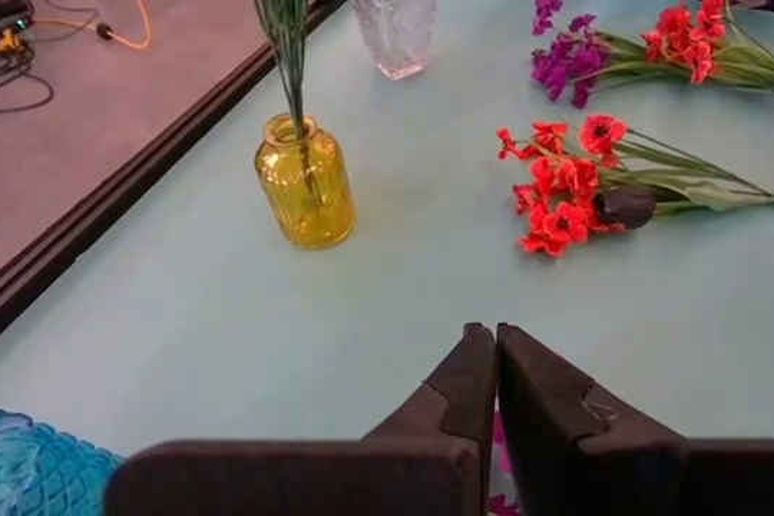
Is it untrue that the blue vase is not right of the dark bud?
=> No
In Hebrew reading order, which of the blue vase or the dark bud would be read first?
=> The dark bud
If the gripper always grabs whichever remaining object is closest to the camera, would it grab the blue vase later than the dark bud?
=> No
With view-space z negative in front of the camera, would the blue vase or the dark bud have a z of smaller magnitude? Answer the blue vase or the dark bud.
=> The blue vase
